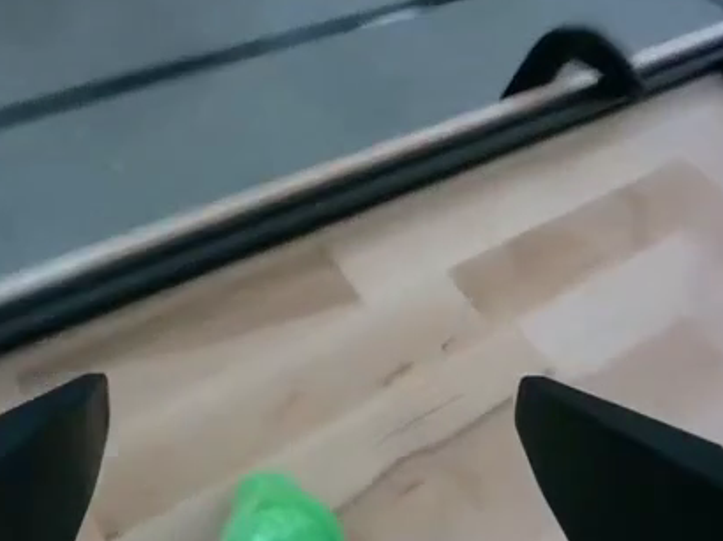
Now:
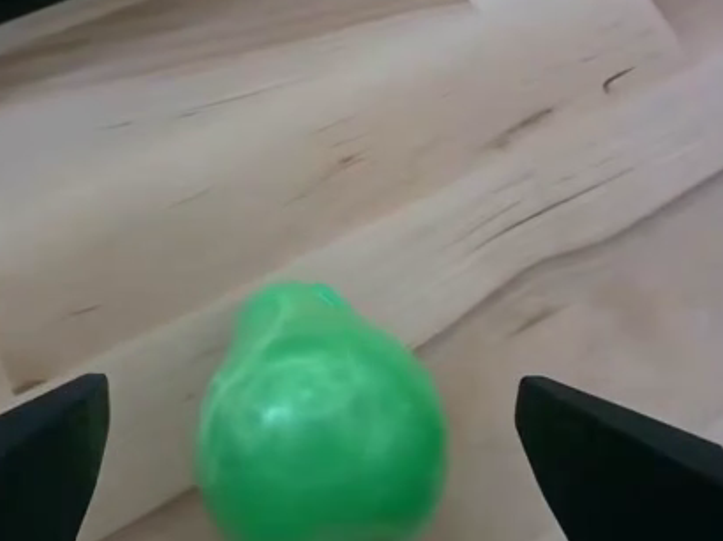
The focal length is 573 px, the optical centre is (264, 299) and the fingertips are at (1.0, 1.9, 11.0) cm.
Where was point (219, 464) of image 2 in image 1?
out of view
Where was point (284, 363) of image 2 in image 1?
[263, 514]
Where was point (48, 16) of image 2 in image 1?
[130, 311]
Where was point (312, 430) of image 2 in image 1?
out of view
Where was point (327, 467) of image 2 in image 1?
out of view
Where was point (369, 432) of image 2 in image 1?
out of view
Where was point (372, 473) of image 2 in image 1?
out of view
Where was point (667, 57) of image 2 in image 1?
[477, 328]
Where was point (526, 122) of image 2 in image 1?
[398, 370]
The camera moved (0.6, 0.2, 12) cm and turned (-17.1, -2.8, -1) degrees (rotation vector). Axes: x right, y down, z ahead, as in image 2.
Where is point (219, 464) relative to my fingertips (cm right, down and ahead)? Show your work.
Same point in image 1: out of view, so can't triangulate
Estimated depth ~ 10.5 cm
Right of the camera = (x - centre x) * depth / focal length = (219 - 264) * 10.5 / 573 = -0.8 cm
Down from the camera = (y - centre y) * depth / focal length = (464 - 299) * 10.5 / 573 = 3.0 cm
From the fingertips = (right, down, depth) - fingertips = (-0.8, 3.0, 10.5) - (1.0, 1.9, 11.0) = (-1.8, 1.1, -0.5) cm
Between the fingers? yes
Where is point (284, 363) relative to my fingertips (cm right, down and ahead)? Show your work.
Same point in image 1: (263, 514)
Lens distortion: small
Corrected for the turn = (263, 514) rotated by (17.1, 2.8, 1) degrees = (288, 334)
Parallax in y = 334 - 363 = -29 px
Pixels from centre = 334 - 299 = 35 px
Depth = (focal length * move down - pixels from centre * move ahead) / parallax = (573 * 0.2 - 35 * 12) / (-29) = (114.6 - 420) / (-29) = -305.4 / (-29) = 10.5 cm
Right of the camera = (x - centre x) * depth / focal length = (284 - 264) * 10.5 / 573 = 0.4 cm
Down from the camera = (y - centre y) * depth / focal length = (363 - 299) * 10.5 / 573 = 1.2 cm
From the fingertips = (right, down, depth) - fingertips = (0.4, 1.2, 10.5) - (1.0, 1.9, 11.0) = (-0.6, -0.7, -0.5) cm
Between the fingers? yes
